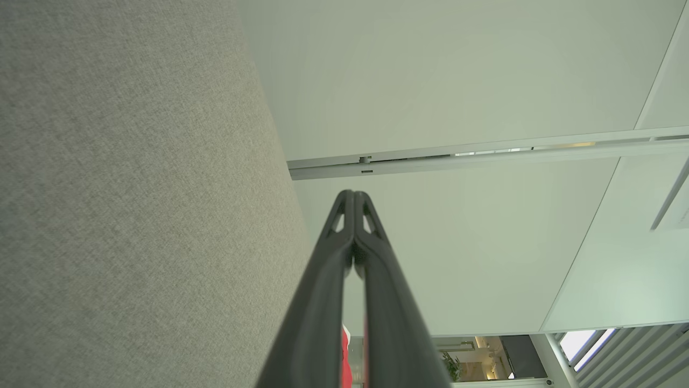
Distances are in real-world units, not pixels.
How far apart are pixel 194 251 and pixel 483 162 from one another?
0.739m

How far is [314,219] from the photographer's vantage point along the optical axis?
2.874ft

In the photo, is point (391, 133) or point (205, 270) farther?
point (391, 133)

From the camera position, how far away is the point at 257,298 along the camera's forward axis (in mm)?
281

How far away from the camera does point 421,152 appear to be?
717 millimetres

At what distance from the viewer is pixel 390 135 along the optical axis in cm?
69.2

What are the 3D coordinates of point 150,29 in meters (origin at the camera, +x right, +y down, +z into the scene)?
(-0.126, -0.102, 0.167)

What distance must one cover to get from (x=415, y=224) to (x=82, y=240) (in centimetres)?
82.6

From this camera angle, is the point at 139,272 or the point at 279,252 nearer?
the point at 139,272

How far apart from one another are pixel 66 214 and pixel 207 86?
0.471 feet

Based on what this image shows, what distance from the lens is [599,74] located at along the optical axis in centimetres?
60.0

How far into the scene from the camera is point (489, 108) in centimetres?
63.6

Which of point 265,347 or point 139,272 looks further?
point 265,347

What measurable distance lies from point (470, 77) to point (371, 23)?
25.5cm

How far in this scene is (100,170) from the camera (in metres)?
0.133

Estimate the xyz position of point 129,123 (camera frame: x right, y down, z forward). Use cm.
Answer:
(-12.5, -3.6, 15.0)

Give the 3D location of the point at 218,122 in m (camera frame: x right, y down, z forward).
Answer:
(-0.111, -0.056, 0.233)

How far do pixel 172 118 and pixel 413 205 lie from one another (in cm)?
73.1

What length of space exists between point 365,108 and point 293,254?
41.3 centimetres

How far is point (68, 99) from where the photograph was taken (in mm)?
119

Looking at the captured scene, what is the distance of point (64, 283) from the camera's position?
4.54 inches

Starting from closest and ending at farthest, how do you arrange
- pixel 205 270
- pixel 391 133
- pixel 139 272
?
pixel 139 272, pixel 205 270, pixel 391 133

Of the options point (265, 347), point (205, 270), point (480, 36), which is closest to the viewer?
point (205, 270)
